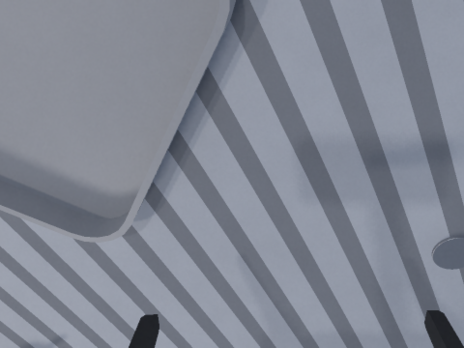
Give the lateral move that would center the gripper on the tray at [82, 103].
left 90 millimetres

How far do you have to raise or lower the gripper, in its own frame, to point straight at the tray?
up 45 millimetres

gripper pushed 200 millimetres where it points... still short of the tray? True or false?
false

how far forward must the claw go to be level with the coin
83 millimetres

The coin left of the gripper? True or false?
false

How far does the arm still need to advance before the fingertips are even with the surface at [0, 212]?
106 millimetres

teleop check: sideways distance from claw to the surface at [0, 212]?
left 157 millimetres

